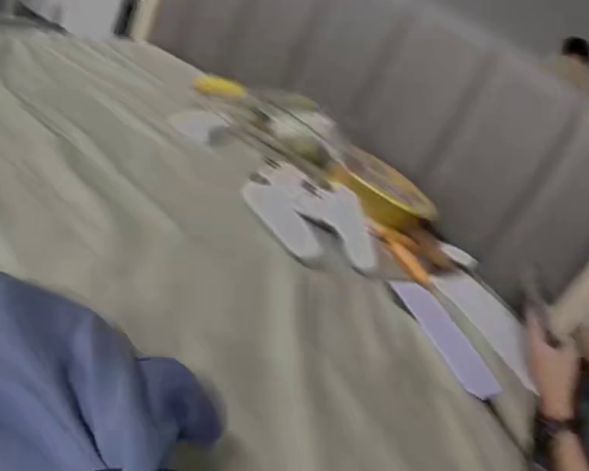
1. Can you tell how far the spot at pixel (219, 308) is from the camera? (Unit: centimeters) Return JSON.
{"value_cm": 31.4}
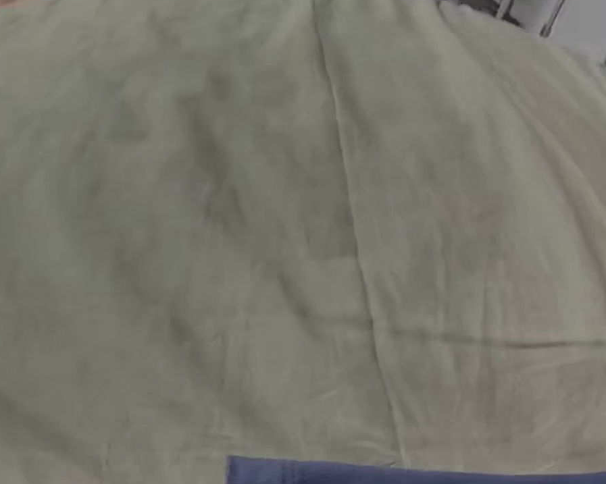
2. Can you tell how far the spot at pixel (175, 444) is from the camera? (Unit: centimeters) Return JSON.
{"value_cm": 9.6}
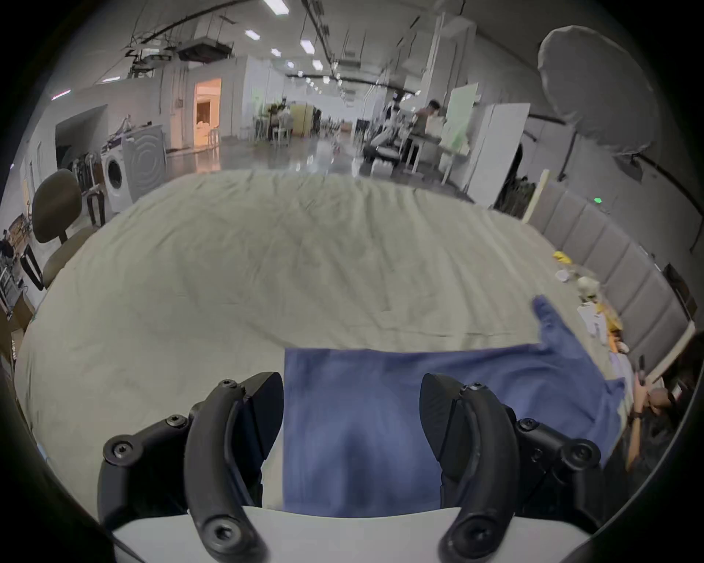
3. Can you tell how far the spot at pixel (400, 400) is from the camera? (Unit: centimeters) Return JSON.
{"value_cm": 19.4}
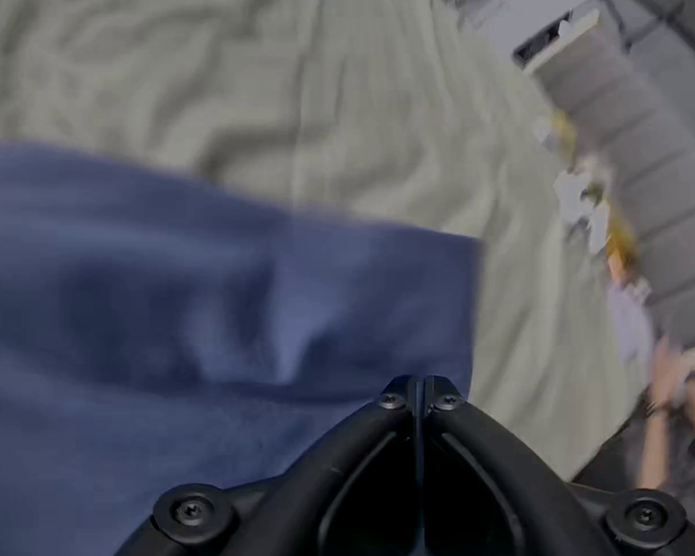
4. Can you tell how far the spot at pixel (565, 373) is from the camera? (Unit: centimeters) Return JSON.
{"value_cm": 28.3}
